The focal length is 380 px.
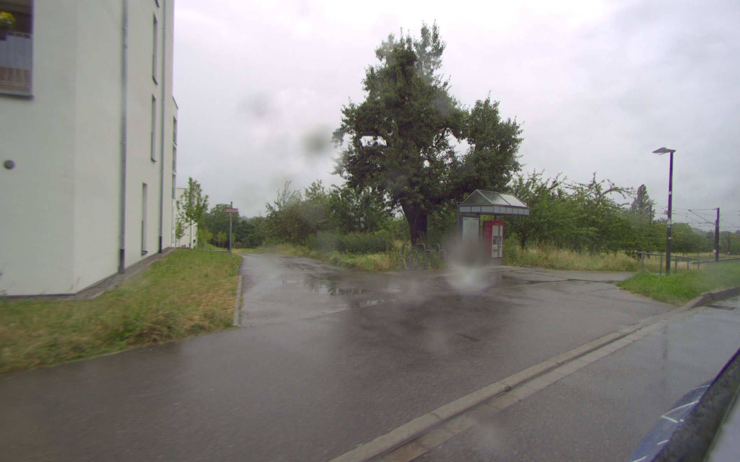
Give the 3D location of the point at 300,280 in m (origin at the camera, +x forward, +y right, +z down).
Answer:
(9.64, -1.74, 1.20)

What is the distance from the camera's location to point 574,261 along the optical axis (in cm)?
1915

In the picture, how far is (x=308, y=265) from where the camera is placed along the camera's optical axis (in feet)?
42.8

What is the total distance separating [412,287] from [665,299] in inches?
215

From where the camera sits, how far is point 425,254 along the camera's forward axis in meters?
14.3

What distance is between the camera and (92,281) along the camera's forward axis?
26.6 feet

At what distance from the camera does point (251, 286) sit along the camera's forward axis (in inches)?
345

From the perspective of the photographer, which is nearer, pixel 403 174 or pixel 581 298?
pixel 581 298

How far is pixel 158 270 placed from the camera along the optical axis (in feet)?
33.6

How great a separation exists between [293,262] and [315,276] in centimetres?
431

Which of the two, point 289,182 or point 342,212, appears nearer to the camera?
point 342,212

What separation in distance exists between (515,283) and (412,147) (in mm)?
8114

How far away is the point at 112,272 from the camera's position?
949 cm

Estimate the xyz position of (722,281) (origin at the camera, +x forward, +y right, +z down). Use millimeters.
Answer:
(9438, 8546, 1182)

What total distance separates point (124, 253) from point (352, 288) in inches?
266

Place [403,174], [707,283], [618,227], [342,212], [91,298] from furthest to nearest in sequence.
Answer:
[618,227] > [342,212] > [403,174] > [707,283] > [91,298]

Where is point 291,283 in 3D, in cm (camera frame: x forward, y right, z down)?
(911, -187, 120)

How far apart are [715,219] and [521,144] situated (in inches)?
1497

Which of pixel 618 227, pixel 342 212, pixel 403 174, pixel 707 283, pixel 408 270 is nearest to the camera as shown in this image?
pixel 707 283

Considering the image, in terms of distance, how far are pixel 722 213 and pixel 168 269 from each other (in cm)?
5283

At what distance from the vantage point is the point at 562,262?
17.5m

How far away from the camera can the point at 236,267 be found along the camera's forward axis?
11.4 meters

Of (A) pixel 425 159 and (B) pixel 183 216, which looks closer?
(A) pixel 425 159
